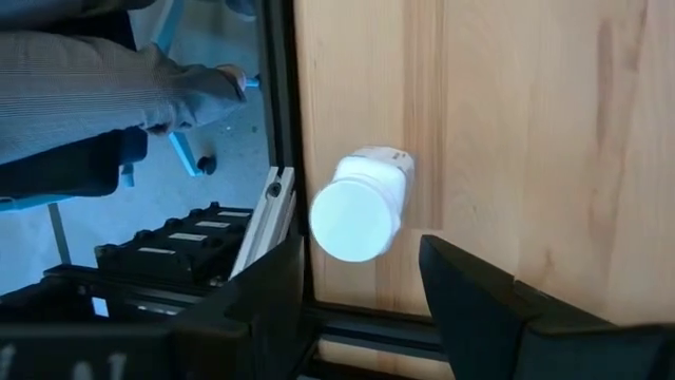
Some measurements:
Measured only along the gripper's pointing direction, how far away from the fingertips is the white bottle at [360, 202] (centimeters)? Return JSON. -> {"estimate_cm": 4.3}
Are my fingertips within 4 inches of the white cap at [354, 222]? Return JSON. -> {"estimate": true}
